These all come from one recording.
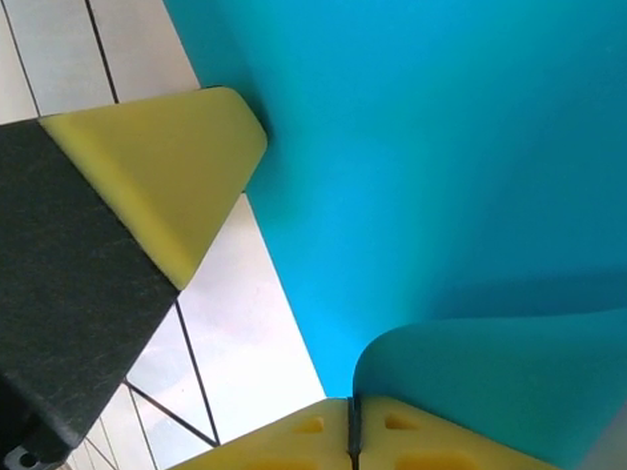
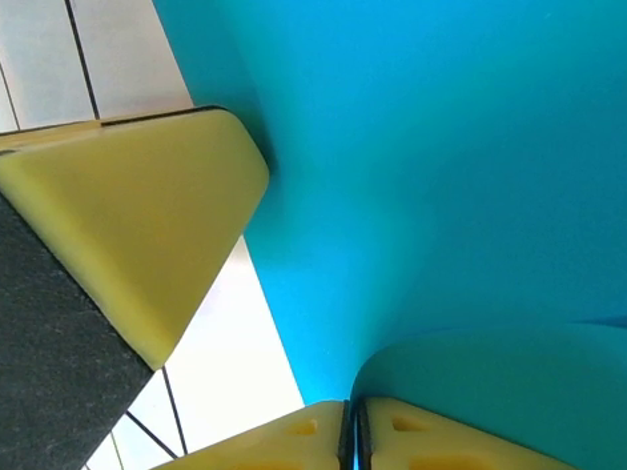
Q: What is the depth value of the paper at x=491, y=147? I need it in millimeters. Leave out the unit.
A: 61
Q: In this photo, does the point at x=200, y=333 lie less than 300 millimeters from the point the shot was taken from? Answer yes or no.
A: Yes
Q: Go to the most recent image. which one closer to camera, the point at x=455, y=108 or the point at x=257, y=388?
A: point at x=455, y=108
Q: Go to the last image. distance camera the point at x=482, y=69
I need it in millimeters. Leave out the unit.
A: 59
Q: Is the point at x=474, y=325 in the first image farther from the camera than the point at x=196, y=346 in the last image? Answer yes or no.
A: No
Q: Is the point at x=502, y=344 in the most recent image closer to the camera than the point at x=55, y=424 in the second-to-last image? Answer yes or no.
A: Yes
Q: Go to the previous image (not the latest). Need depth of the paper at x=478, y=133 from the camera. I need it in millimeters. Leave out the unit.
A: 74
